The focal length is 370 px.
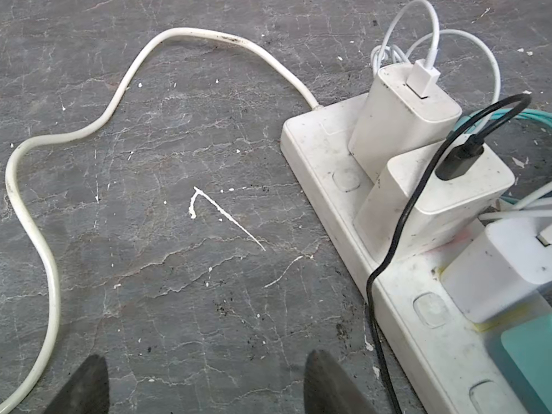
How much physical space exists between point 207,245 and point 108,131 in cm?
13.4

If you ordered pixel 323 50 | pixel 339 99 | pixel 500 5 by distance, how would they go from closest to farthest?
1. pixel 339 99
2. pixel 323 50
3. pixel 500 5

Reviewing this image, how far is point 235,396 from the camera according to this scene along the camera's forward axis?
8.59 inches

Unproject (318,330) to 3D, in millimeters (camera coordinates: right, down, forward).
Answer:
(22, 68, 240)

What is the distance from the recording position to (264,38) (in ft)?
1.21

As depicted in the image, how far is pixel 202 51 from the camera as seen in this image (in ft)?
1.15

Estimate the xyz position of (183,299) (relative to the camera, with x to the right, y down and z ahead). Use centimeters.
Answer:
(-6.1, 5.5, 23.9)

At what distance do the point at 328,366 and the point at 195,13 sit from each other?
0.38 metres

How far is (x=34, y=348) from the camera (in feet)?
0.70

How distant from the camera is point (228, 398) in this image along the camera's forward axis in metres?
0.22

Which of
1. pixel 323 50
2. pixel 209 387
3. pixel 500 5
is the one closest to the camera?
pixel 209 387

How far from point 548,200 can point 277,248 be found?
0.14m

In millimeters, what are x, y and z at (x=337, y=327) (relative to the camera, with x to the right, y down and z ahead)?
(34, 66, 243)

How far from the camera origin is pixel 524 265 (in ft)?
0.59

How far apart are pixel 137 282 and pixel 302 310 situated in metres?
0.11

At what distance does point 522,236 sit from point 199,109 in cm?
23.5

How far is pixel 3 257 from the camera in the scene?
0.24m

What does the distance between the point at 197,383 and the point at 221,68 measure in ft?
0.82

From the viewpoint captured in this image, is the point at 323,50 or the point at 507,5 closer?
the point at 323,50

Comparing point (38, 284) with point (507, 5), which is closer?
point (38, 284)

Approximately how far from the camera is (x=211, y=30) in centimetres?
36.8

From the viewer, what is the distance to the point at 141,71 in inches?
13.16

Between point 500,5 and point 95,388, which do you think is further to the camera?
point 500,5
